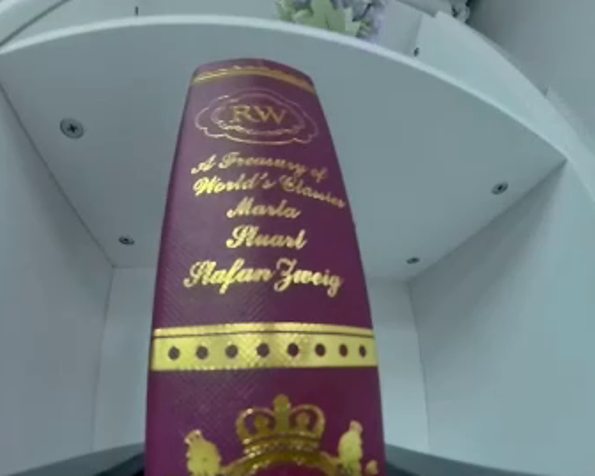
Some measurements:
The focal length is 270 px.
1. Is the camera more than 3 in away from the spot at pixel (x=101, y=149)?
Yes.
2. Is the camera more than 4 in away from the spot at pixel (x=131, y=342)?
Yes.
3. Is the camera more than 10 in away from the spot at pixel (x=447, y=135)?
No.
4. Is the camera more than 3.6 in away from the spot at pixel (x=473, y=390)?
Yes.
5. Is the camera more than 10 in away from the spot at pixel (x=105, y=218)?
No.
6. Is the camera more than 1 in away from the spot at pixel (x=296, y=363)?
Yes.
